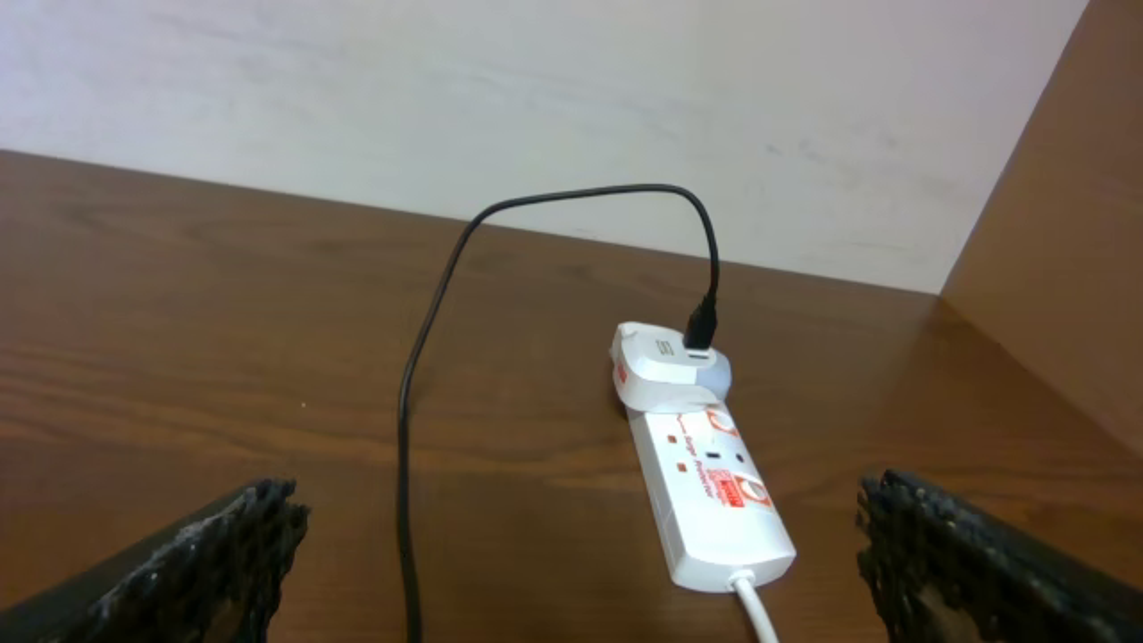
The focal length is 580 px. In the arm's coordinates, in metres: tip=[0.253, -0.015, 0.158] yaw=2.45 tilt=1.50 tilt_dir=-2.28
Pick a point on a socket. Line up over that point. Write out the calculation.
Socket: at (717, 492)
Spot straight below the gripper: below the picture
Gap right in the picture ≈ 0.105 m
Gap up in the picture ≈ 0.161 m
Picture right, in the arm's axes = (cos(yaw), sin(yaw)) = (cos(2.45), sin(2.45)) = (-0.770, 0.638)
Picture up, in the arm's axes = (-sin(yaw), cos(yaw)) = (-0.638, -0.770)
Move = gap right · picture right + gap up · picture up = 0.105 · (-0.770, 0.638) + 0.161 · (-0.638, -0.770) = (-0.184, -0.057) m
Goal = tip + move = (0.253, -0.015) + (-0.184, -0.057) = (0.069, -0.072) m
Distance to move = √((-0.184)² + (-0.057)²) = 0.193 m
Lined up already (within 0.02 m)? 0.193 ≥ 0.02, so no
